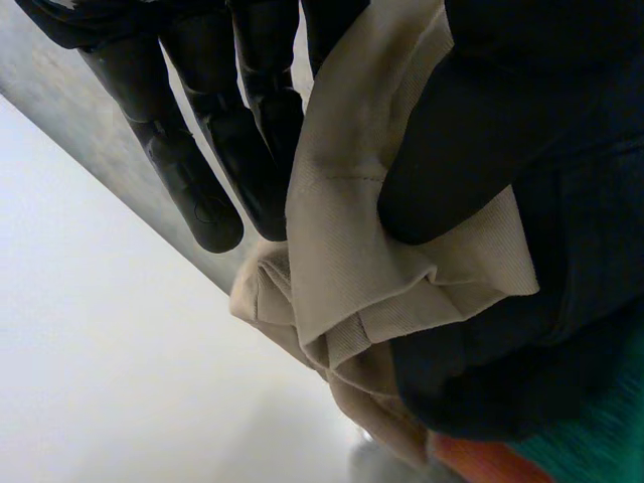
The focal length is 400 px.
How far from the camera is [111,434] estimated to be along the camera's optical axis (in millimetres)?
426

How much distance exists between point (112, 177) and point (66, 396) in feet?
0.83

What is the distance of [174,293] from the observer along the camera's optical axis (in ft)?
1.59

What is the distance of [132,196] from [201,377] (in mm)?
239

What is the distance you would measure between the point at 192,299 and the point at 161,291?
38mm

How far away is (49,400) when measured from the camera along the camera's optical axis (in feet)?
1.34

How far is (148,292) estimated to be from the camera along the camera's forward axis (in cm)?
47.2

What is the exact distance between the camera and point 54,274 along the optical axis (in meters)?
0.44

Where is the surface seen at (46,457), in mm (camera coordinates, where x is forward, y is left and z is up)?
(397, 280, -215)

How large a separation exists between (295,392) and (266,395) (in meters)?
0.04

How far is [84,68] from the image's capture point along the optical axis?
46.2 cm

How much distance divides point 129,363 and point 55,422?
8.5 cm

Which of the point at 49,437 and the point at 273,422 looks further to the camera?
the point at 273,422

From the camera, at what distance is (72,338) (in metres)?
0.43

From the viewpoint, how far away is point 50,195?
45.9 cm

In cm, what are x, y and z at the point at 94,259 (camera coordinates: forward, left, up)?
(45.8, 26.7, -1.7)

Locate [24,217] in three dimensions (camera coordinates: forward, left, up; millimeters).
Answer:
(441, 336, 30)

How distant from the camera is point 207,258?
0.50m

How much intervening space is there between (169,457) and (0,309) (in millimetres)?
241
